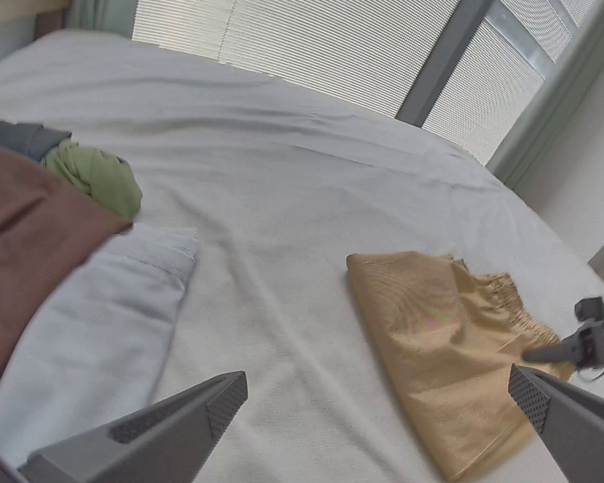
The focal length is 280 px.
Prompt: please estimate depth for the surface at column 519, row 42
Response: About 102.1 cm from the camera.

Prompt: Which is more close to camera, the surface at column 284, row 180 or the surface at column 208, row 36?
Response: Going with the surface at column 284, row 180.

Prompt: How far back from the lens is the surface at column 523, row 208?
Response: About 92.7 cm from the camera.

Prompt: Let me know the depth of the surface at column 434, row 34.
Response: Maybe 110.6 cm.

